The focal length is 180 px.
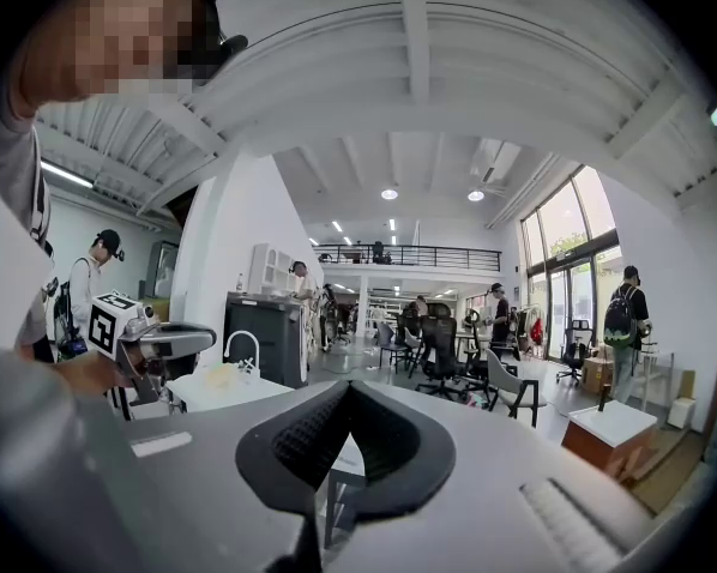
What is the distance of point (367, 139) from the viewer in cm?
466.5

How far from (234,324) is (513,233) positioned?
755.5 cm

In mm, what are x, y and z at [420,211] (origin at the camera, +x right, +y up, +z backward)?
(2456, 2972, -6696)

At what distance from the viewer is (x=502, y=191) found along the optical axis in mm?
4557

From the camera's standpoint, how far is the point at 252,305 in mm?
1231

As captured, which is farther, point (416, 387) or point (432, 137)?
point (432, 137)

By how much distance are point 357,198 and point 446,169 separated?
11.631 ft

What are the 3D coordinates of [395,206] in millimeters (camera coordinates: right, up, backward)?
(1484, 3213, -6882)

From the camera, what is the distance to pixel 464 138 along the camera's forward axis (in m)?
3.739

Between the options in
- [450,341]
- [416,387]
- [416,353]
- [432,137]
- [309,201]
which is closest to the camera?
[450,341]

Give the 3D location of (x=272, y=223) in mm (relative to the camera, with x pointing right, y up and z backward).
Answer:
(-1531, 1138, -2955)

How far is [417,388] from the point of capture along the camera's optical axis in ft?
7.230

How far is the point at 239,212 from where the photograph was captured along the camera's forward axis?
1.300 metres

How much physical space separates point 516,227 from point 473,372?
5.625 m

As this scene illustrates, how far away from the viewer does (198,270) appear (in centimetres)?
104.6

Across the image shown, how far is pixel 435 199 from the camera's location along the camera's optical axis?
21.612 feet

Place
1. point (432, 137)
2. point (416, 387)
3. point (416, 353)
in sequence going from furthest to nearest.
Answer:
1. point (432, 137)
2. point (416, 353)
3. point (416, 387)

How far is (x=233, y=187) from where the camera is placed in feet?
3.886

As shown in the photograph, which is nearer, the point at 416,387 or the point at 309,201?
the point at 416,387

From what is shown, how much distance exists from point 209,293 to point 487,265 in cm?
770.4

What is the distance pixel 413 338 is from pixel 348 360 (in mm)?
1460

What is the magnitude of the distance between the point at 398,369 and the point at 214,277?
10.282 feet

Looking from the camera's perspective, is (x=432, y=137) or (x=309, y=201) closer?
(x=432, y=137)
